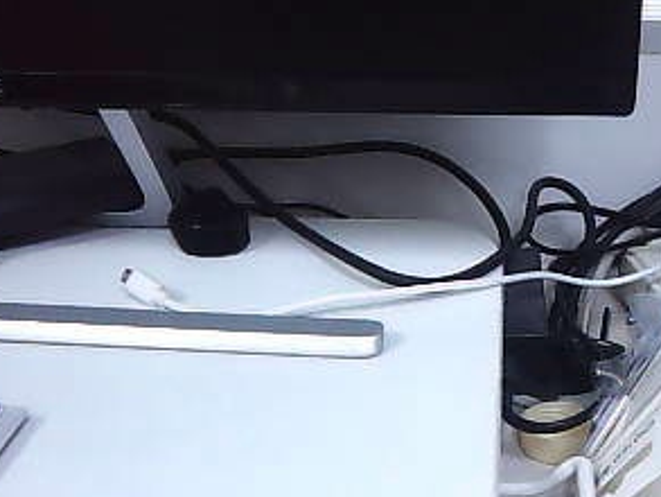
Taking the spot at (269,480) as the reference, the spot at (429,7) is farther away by 7.7 cm.
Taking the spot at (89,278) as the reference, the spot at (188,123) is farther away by 7.8 cm.
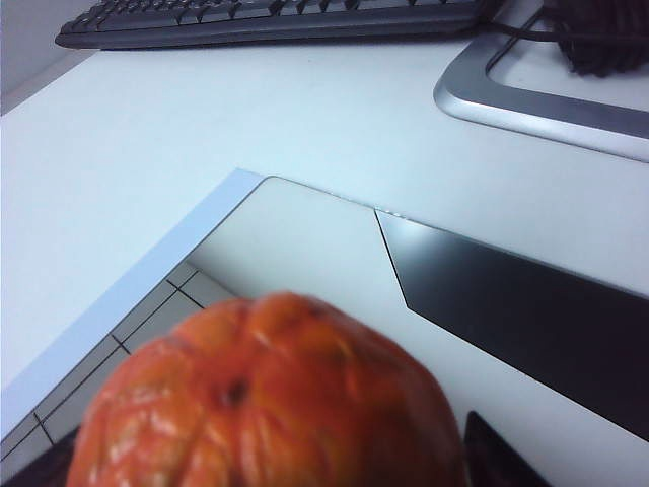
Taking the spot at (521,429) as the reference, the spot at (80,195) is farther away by 15.7 cm.
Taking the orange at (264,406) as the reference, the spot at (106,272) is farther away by 15.8 cm.
